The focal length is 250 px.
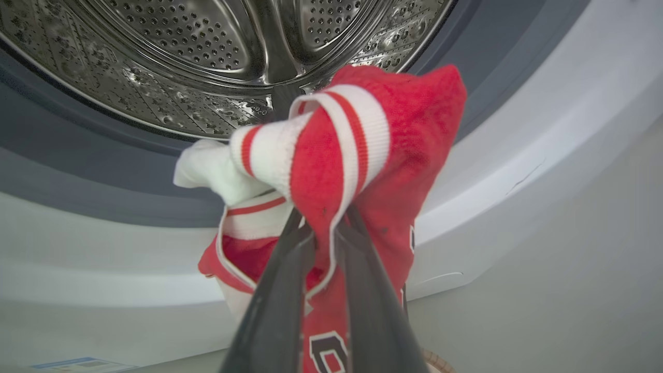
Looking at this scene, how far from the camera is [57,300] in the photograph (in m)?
0.188

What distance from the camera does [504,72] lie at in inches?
5.78

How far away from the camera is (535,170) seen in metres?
0.203

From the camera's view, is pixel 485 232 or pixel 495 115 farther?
pixel 485 232

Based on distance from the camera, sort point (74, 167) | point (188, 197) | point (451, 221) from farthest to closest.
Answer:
point (451, 221), point (188, 197), point (74, 167)

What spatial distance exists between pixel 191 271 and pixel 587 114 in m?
0.336

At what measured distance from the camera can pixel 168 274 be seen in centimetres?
21.5

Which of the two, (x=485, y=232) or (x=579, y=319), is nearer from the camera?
(x=485, y=232)

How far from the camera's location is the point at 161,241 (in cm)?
19.2

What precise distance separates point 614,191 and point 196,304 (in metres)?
0.986

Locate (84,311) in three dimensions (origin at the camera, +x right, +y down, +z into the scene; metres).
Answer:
(-0.212, 0.114, 0.211)

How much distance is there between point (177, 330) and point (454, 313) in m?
0.433

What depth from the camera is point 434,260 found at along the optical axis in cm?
29.6

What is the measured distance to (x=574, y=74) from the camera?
15.8cm

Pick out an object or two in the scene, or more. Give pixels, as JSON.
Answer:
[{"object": "steel drum", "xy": [207, 52]}]

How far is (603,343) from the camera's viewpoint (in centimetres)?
40.9

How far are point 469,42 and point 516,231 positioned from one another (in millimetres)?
226

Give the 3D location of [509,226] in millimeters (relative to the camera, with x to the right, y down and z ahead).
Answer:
(195, 50, 271)
